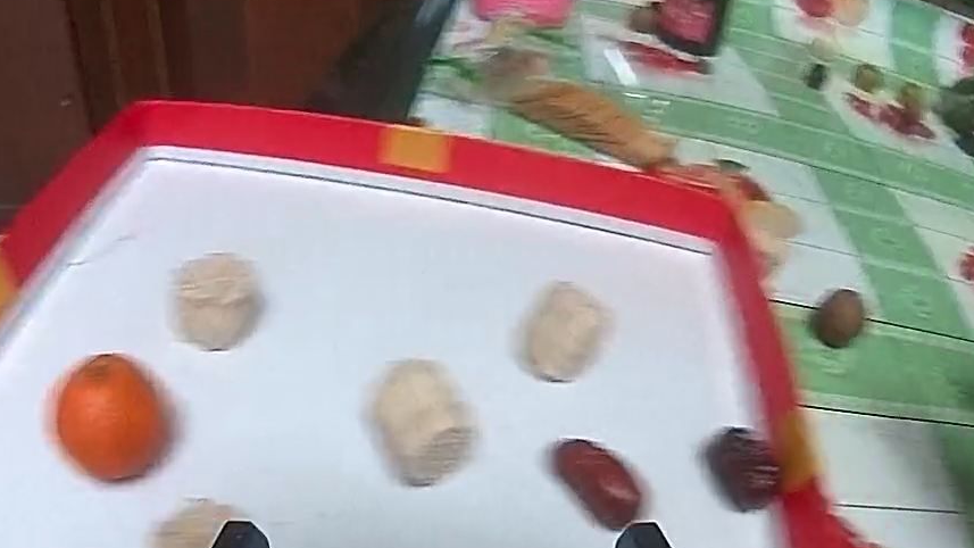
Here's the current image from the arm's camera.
(1) Would the pale lumpy fruit at (218, 304) make it through a 12mm-wide passage?
Solution: No
(2) What's the distance from my viewpoint to the wrinkled red date at (604, 483)? Answer in a sentence.
Solution: Looking through the camera, the wrinkled red date at (604, 483) is about 181mm away.
(3) How far is the orange fruit at (110, 411) to the wrinkled red date at (604, 483)? Answer in a sentence.
Solution: Measured in 3D, the distance from the orange fruit at (110, 411) to the wrinkled red date at (604, 483) is 129mm.
(4) For the pale lumpy fruit at (218, 304) and the orange fruit at (110, 411), whose distance to the camera is larger? Answer in a sentence.
Solution: When the pale lumpy fruit at (218, 304) and the orange fruit at (110, 411) are compared by camera distance, the farther is the pale lumpy fruit.
